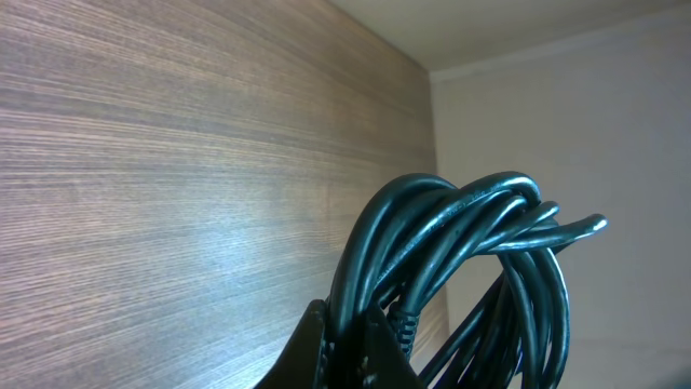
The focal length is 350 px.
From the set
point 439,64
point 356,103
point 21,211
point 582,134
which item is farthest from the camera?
point 439,64

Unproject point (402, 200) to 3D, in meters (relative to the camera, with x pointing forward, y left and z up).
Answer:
(0.109, -0.017, -0.002)

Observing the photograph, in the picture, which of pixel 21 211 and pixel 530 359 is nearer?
pixel 530 359

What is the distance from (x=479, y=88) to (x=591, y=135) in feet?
0.832

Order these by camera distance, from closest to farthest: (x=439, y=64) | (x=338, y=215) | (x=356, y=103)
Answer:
1. (x=338, y=215)
2. (x=356, y=103)
3. (x=439, y=64)

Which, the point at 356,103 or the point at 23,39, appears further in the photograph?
the point at 356,103

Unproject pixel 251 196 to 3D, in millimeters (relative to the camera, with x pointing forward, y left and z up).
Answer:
(396, 108, -1)

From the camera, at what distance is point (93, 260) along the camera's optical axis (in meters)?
0.266

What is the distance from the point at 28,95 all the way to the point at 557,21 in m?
0.801

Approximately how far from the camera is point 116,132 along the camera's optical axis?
28.5cm

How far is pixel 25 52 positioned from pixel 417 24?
578 mm

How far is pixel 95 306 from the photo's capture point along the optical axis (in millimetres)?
264

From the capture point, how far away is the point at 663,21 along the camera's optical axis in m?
0.639

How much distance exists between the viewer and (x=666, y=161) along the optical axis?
65.0 centimetres

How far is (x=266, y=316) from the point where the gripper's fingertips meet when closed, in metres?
0.336

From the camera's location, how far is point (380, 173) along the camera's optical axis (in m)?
0.646

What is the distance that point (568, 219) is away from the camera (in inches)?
29.15

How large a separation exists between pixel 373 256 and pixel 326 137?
0.438 meters

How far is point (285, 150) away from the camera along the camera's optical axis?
0.447m

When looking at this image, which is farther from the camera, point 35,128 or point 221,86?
point 221,86

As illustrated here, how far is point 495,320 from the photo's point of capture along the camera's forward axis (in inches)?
5.72

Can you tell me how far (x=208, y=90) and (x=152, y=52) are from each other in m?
0.060

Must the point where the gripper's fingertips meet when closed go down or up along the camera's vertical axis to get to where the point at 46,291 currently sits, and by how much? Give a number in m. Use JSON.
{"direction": "down", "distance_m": 0.033}

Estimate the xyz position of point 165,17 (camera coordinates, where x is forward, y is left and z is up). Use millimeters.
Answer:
(326, 170, 167)

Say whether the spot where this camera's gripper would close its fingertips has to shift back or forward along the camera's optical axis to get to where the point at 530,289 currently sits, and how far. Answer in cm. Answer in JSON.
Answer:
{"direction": "forward", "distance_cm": 4.0}

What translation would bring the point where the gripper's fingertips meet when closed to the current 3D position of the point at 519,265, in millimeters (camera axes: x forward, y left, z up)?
(37, -67, 7)

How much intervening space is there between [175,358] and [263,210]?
0.172 m
